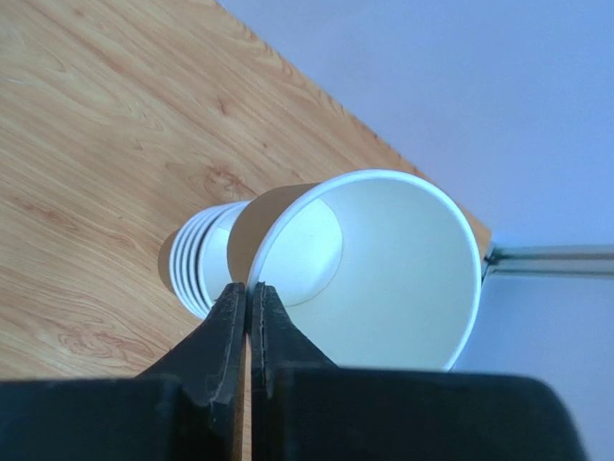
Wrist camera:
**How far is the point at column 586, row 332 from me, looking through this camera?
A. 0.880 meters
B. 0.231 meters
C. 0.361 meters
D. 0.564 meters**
D

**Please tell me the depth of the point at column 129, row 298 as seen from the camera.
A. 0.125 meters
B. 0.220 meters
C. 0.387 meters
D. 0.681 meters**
C

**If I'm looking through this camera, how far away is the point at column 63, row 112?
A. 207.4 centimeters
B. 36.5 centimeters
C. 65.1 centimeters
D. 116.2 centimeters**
B

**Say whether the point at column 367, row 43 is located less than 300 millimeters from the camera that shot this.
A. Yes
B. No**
B

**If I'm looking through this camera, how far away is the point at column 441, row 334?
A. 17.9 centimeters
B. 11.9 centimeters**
A

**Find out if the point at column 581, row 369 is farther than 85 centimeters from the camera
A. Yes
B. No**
B

